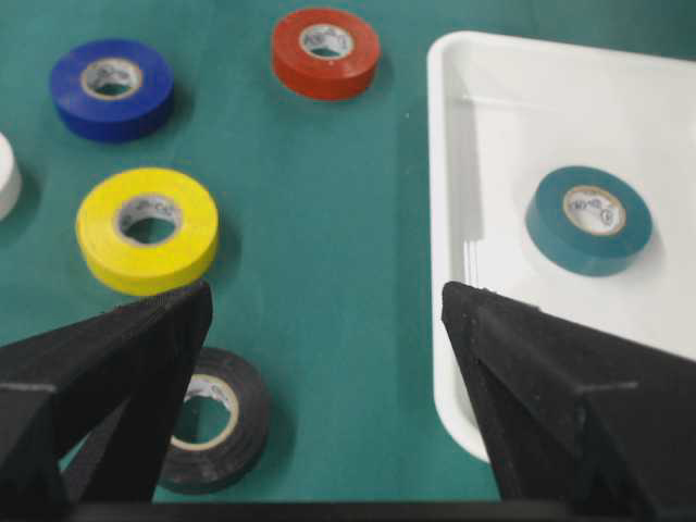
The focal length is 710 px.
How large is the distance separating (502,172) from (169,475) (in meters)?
0.268

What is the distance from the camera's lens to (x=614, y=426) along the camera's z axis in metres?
0.079

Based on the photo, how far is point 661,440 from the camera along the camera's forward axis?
0.257 feet

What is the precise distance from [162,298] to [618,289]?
0.327 m

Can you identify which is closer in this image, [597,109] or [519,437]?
[519,437]

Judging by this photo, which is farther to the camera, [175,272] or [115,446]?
[175,272]

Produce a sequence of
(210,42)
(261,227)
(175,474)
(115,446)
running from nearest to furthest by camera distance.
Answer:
(115,446) → (175,474) → (261,227) → (210,42)

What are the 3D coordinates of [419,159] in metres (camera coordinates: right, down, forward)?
(0.046, -0.068, 0.438)

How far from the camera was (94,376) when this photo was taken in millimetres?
98

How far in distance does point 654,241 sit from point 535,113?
0.381 ft

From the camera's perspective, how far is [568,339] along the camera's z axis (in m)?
0.106

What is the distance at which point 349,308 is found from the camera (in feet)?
1.223

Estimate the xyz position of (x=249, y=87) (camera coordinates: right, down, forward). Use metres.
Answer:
(-0.062, -0.117, 0.453)

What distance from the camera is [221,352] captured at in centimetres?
33.2

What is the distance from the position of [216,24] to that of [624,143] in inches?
11.29

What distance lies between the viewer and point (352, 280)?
1.255ft

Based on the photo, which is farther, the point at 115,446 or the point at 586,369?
the point at 115,446

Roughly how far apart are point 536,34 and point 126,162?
0.314 meters

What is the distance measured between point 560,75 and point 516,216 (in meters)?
0.109

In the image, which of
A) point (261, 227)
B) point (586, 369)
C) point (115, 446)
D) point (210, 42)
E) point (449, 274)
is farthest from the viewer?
point (210, 42)

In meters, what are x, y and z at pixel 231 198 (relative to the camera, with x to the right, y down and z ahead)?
(-0.065, -0.041, 0.402)

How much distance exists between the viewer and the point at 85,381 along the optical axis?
95 mm

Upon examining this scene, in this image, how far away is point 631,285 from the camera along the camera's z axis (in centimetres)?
40.4
